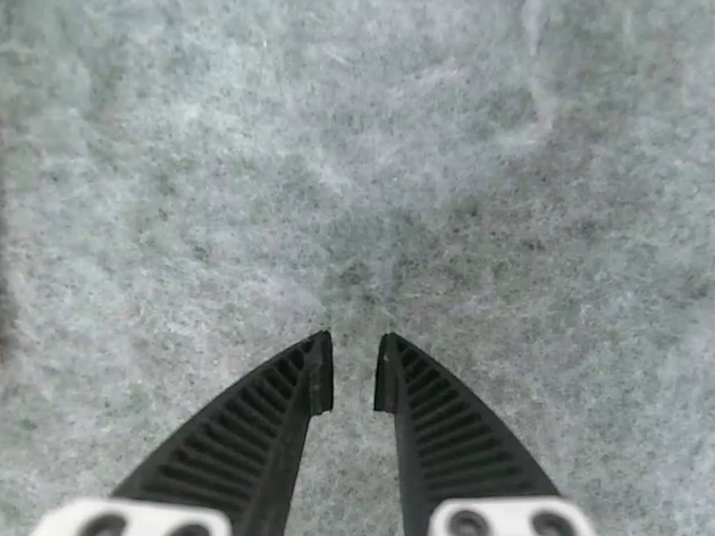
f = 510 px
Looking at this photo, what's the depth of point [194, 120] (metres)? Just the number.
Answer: 0.129
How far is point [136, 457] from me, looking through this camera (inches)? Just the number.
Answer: 5.6
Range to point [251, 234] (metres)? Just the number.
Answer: 0.133
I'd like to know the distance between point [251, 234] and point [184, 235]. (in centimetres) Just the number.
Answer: 1.7
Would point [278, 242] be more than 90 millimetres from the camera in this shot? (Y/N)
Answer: Y.
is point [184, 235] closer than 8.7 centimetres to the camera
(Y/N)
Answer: N.
